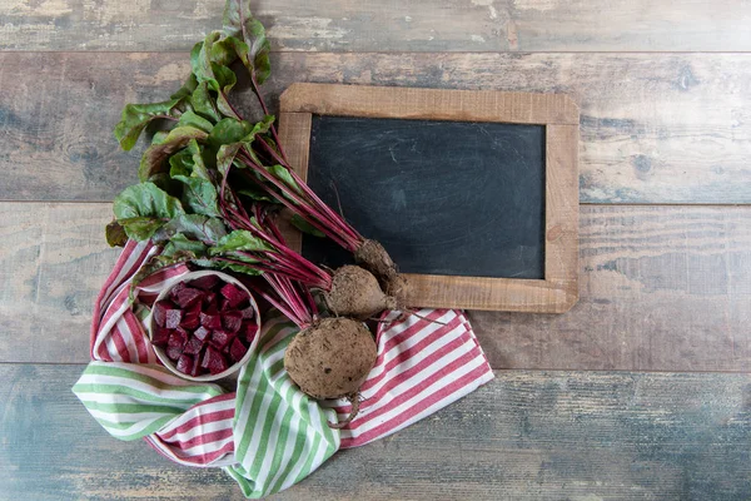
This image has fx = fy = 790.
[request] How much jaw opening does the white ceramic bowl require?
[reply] 4.3 inches
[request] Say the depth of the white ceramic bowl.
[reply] 29.9 inches
